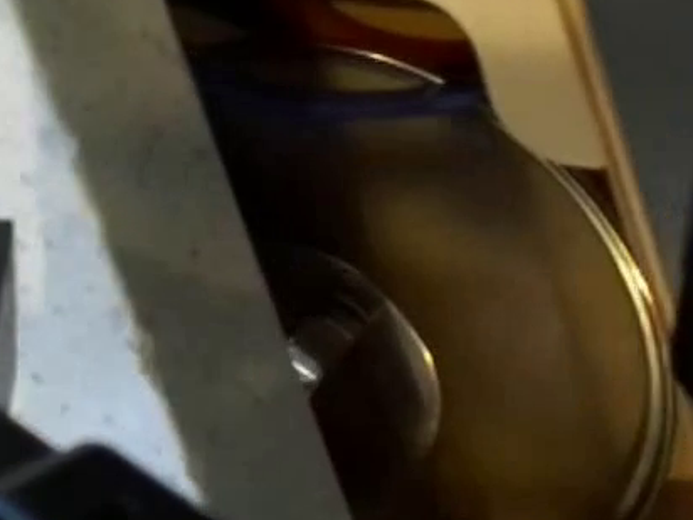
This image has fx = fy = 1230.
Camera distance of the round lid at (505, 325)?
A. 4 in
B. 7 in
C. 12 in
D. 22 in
C
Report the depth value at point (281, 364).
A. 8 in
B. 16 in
A
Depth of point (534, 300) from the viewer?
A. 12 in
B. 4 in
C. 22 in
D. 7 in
A
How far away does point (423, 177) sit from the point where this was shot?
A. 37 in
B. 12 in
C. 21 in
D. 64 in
B
